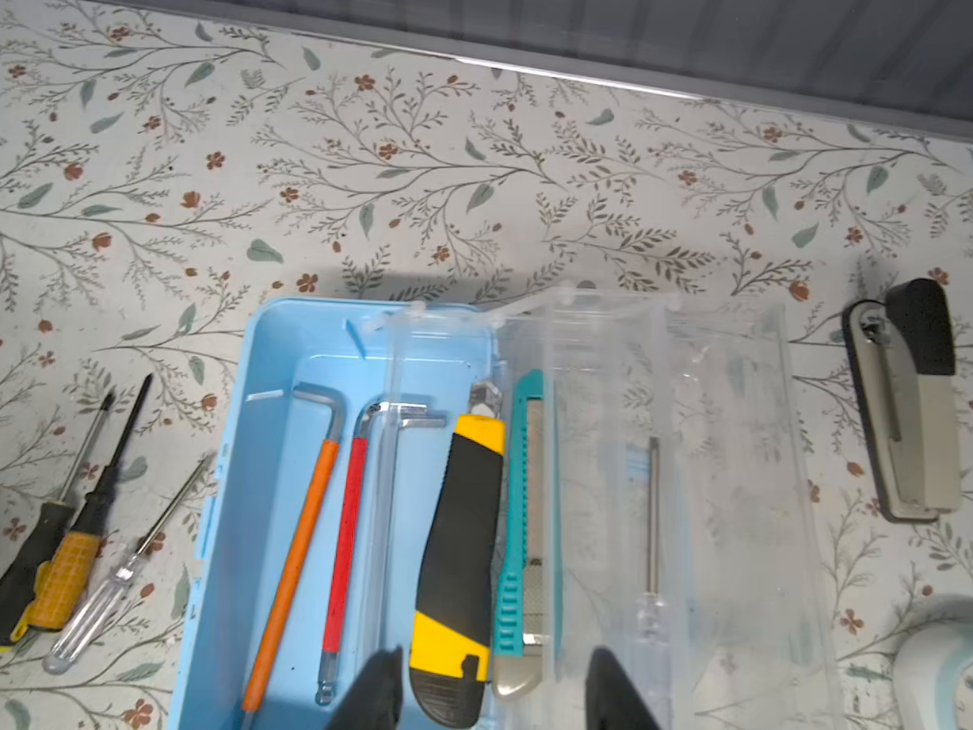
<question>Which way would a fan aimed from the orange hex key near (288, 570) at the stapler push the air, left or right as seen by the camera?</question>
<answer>right</answer>
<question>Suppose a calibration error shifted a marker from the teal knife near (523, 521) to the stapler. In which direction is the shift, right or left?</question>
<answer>right</answer>
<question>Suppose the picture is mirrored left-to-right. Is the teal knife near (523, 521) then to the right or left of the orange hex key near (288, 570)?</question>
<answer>left</answer>
